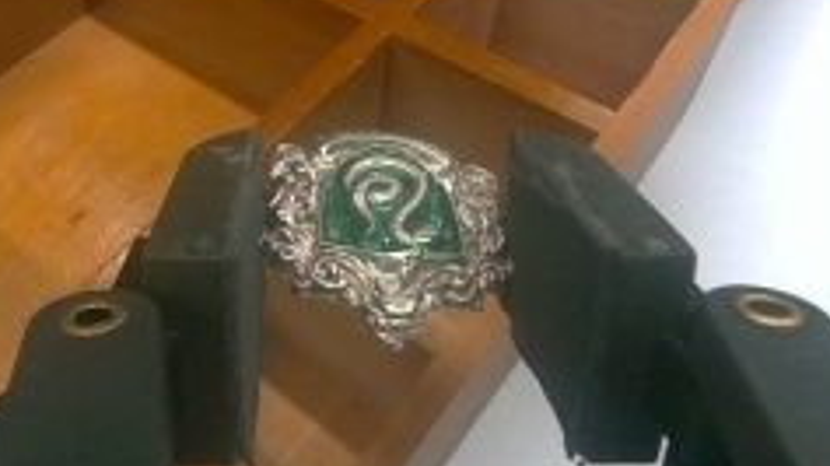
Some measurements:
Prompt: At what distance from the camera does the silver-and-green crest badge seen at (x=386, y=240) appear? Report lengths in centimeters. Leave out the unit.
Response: 9.0

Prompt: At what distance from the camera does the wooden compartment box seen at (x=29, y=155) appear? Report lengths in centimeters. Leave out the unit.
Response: 23.5

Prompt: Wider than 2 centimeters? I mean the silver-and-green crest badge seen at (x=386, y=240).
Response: Yes

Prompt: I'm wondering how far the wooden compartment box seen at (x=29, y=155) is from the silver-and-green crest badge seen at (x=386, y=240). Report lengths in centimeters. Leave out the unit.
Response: 17.7

